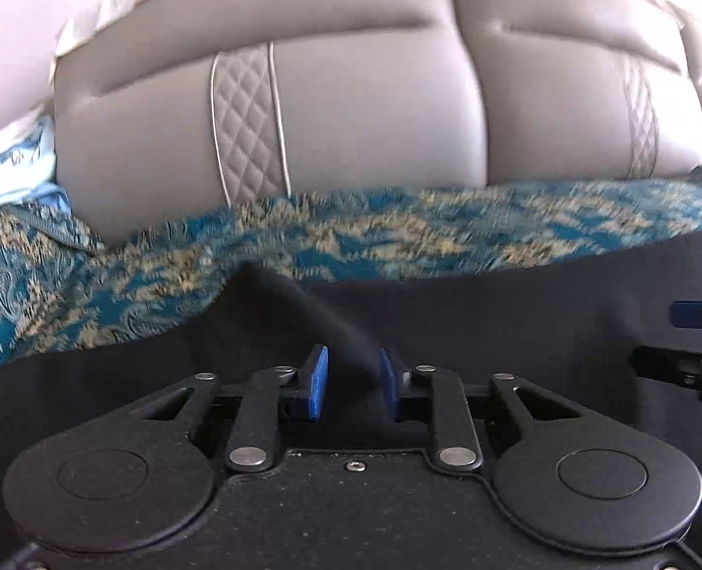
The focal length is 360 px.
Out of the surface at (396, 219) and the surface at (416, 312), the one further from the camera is the surface at (396, 219).
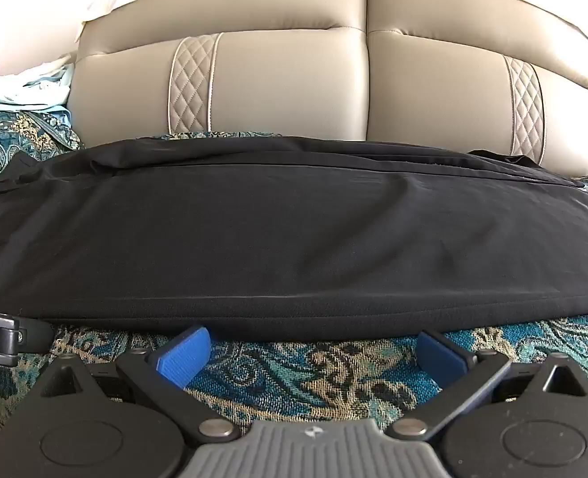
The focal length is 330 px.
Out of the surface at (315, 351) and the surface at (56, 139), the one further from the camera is the surface at (56, 139).
